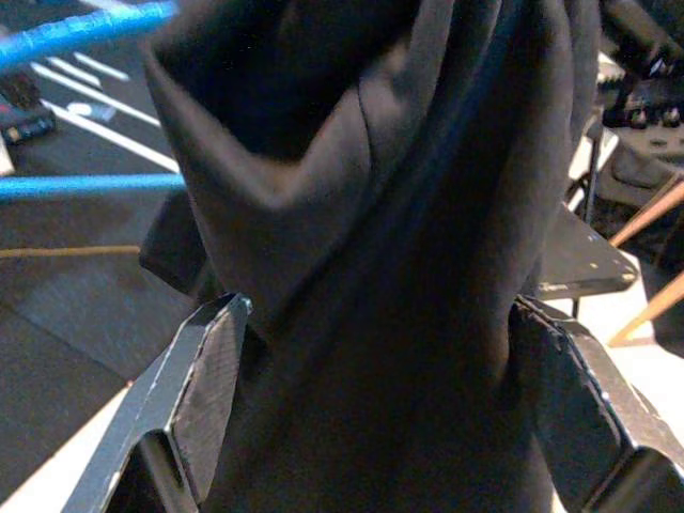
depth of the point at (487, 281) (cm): 9.6
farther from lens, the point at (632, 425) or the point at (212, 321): point at (212, 321)
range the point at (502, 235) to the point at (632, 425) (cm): 4.7
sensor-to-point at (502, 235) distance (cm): 10.0
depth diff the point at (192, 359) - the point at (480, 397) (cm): -2.5
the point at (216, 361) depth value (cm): 8.5
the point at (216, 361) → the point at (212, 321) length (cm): 0.8
